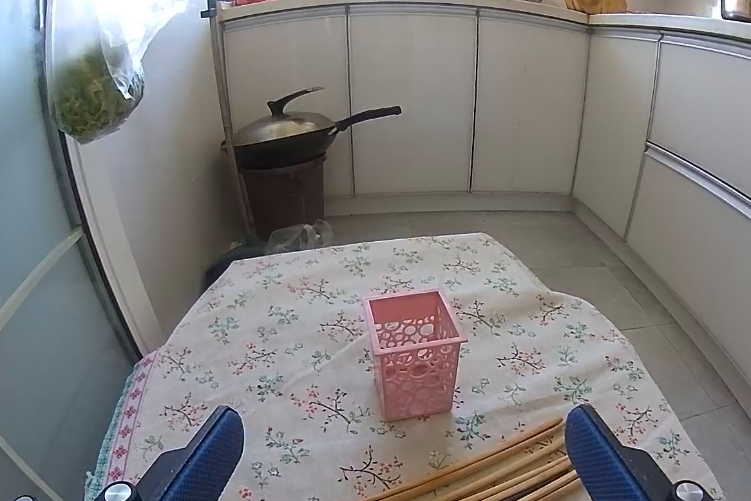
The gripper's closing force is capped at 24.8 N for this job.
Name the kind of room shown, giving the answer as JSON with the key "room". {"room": "kitchen"}
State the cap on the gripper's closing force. The gripper's closing force is capped at 24.8 N.
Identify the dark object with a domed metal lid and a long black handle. A lidded wok
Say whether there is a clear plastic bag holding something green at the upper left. Yes, there is.
So how long's the pink perforated holder @ (415, 353)? Reply in plain English. close to 0.123m
Grasp planning: width of the pink perforated holder @ (415, 353)? Reply in plain English. Around 0.075m across.
